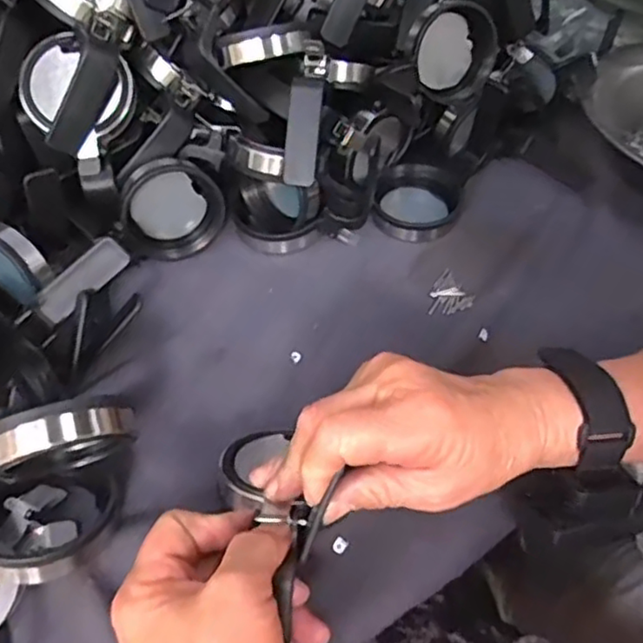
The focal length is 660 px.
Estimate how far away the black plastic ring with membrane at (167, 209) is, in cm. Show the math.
Edges: (120, 210), (226, 210)
Real size ≈ 7.6 cm
Size in pixels = 226 - 120 = 106 px
Distance from the camera = focal length · real size / size in pixels = 660 · 7.6 / 106 = 47.3 cm
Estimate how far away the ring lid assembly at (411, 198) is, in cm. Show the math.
Edges: (374, 202), (461, 202)
Real size ≈ 6.9 cm
Size in pixels = 461 - 374 = 87 px
Distance from the camera = focal length · real size / size in pixels = 660 · 6.9 / 87 = 52.3 cm
